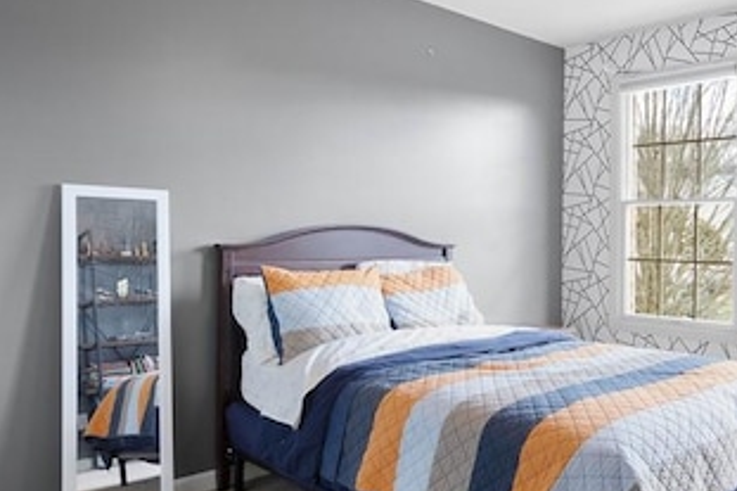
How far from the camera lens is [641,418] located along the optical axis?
2.01 meters

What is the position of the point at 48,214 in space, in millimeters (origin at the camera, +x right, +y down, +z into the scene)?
(-1213, -125, 2983)

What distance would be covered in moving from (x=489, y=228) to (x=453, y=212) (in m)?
0.34

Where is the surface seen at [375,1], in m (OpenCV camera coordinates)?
(0.06, -1.37, 3.93)

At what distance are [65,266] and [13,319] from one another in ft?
0.85

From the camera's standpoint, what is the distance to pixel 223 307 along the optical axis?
11.0ft

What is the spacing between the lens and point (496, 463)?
202 cm

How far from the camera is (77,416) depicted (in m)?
2.98

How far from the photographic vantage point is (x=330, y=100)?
12.4 feet

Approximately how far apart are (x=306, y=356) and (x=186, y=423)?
0.78m

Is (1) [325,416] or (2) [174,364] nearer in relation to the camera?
(1) [325,416]

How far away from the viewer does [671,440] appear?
1.97 meters

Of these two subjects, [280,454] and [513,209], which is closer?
[280,454]

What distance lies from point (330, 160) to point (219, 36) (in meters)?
0.82

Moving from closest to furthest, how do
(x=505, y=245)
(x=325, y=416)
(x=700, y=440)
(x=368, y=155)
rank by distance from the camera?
(x=700, y=440)
(x=325, y=416)
(x=368, y=155)
(x=505, y=245)

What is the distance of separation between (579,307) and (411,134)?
6.04 feet

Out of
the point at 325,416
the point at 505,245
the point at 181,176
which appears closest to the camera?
the point at 325,416

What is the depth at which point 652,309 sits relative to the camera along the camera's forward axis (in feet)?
14.9

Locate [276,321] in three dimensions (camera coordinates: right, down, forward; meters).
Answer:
(-0.37, 0.32, 3.14)

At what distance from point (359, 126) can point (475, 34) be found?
1.14 metres

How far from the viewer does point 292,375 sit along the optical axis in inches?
115

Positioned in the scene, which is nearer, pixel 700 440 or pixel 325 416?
pixel 700 440

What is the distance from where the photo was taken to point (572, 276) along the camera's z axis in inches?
194
